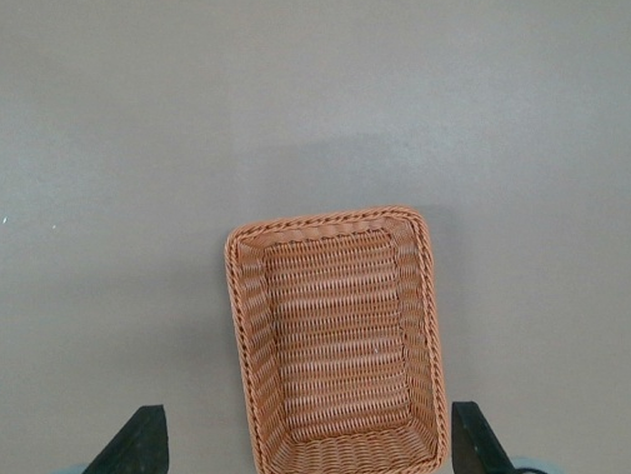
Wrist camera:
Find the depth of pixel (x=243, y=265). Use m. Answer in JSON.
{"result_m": 0.607}
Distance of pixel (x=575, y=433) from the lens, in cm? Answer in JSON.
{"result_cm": 63.6}
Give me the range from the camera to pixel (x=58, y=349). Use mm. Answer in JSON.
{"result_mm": 674}
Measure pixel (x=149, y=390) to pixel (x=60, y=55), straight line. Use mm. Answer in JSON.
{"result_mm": 456}
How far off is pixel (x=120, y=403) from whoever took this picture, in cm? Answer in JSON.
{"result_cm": 67.4}
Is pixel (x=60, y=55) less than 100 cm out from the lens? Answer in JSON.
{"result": true}
